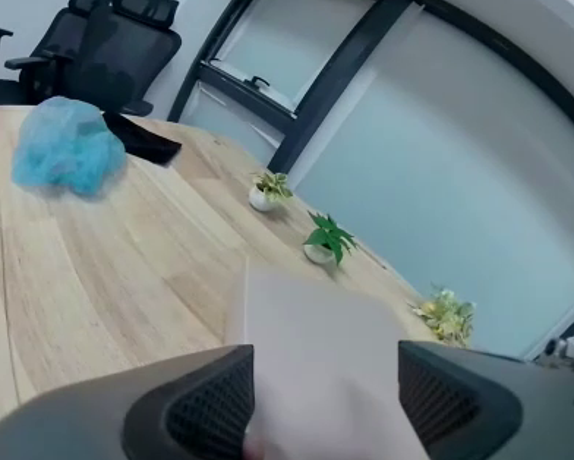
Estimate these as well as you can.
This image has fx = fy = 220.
Checking: how far is the surface at (347, 192) from the surface at (224, 280), in cm? About 83 cm
Between the surface at (500, 62) and the surface at (204, 179), which is nearer the lens? The surface at (204, 179)
Which has the larger depth value, the surface at (347, 192) or the surface at (205, 308)? The surface at (347, 192)
